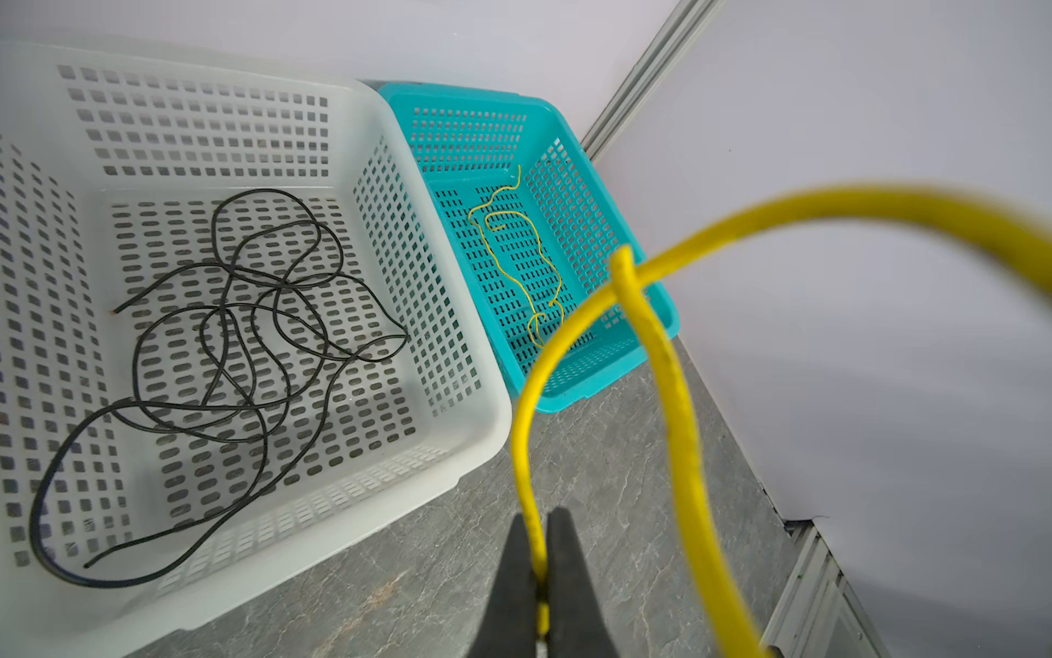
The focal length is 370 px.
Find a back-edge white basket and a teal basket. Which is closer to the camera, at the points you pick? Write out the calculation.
Back-edge white basket: at (133, 138), depth ≈ 28.9 cm
Teal basket: at (476, 133), depth ≈ 47.7 cm
Compare the depths: 28.9 < 47.7
Closer to the camera: back-edge white basket
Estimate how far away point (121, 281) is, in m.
0.283
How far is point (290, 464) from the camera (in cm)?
27.7
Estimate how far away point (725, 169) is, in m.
0.570
